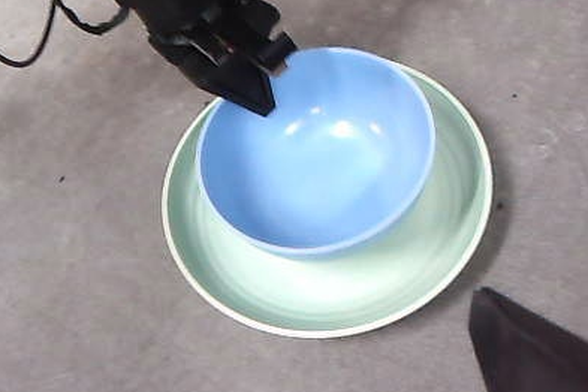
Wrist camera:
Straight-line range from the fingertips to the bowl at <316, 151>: 0.324 m.
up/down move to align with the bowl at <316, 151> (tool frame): Down 0.089 m.
